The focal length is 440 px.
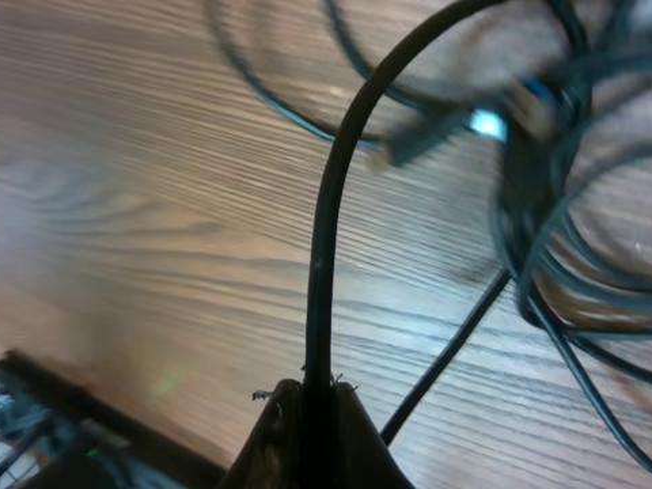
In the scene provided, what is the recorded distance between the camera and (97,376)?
36.5 centimetres

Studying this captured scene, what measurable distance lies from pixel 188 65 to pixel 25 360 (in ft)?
1.15

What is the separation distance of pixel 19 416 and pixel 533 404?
42.3 cm

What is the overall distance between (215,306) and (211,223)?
0.06m

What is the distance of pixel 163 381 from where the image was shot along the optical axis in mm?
325

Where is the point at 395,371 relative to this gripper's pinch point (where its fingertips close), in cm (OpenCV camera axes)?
(3.7, 3.2, 13.5)

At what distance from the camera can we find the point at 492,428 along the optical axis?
21.8cm

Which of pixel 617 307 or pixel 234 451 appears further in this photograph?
pixel 234 451

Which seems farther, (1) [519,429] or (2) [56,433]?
(2) [56,433]

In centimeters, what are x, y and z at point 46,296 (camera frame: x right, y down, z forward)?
(-22.3, 4.2, 34.9)

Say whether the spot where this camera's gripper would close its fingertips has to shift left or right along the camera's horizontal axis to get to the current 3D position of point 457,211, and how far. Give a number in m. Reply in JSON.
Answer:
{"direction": "right", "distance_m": 0.055}

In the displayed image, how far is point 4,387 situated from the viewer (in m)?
0.40

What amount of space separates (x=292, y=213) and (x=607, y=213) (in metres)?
0.13

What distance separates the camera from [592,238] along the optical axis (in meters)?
0.17

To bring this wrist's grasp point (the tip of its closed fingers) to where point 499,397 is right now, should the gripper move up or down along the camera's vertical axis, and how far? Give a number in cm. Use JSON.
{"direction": "down", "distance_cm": 3.9}

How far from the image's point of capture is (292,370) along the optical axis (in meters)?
0.26

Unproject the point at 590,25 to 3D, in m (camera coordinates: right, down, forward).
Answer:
(0.086, -0.071, 0.142)

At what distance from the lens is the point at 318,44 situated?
0.596 feet

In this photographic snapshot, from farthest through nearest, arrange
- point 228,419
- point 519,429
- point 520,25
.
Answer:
1. point 228,419
2. point 519,429
3. point 520,25

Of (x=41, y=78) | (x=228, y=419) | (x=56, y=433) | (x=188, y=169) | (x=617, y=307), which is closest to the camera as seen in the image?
(x=617, y=307)

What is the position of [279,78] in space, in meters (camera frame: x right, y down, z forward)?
(-0.021, -0.074, 0.195)

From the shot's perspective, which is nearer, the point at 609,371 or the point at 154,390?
the point at 609,371

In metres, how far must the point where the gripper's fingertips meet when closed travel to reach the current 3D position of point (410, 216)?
0.12

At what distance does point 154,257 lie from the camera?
0.28 metres

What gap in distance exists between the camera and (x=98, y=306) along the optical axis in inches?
12.75

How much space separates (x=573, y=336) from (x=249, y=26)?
0.19 m

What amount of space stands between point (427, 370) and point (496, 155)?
11.1 cm
